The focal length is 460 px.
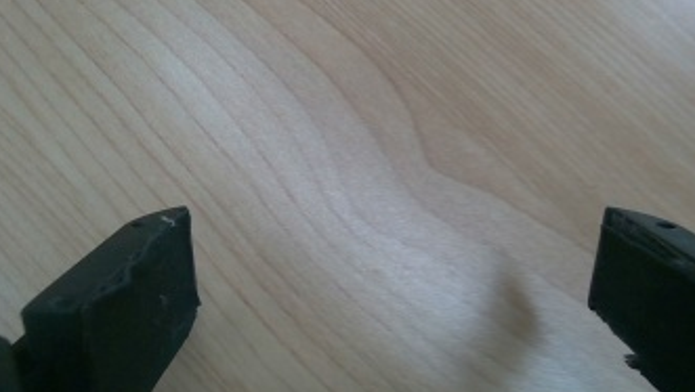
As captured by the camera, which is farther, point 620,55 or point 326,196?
point 620,55

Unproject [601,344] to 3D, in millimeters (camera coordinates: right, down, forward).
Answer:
(64, 37, 112)

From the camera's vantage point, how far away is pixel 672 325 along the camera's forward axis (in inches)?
2.77

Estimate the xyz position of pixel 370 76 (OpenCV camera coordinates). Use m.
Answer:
(0.007, -0.035, 0.134)

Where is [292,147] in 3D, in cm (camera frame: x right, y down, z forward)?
(-1.5, -1.3, 12.5)

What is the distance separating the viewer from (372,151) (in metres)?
0.13

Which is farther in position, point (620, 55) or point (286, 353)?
point (620, 55)

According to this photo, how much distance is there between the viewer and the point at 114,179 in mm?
119

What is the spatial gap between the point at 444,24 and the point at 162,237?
0.11 meters

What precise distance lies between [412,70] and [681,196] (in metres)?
0.09

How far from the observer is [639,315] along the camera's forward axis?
78mm

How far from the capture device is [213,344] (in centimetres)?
10.7

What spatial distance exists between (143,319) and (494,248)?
8.5 centimetres

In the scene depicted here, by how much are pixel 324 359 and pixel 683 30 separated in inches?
6.08

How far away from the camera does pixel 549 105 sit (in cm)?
13.5

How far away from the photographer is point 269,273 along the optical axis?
11.3 cm

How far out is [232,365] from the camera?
0.11 m

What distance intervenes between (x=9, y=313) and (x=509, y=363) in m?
0.12

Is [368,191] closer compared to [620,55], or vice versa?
[368,191]

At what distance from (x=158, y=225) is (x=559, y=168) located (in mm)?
105

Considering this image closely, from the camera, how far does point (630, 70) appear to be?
0.14 meters
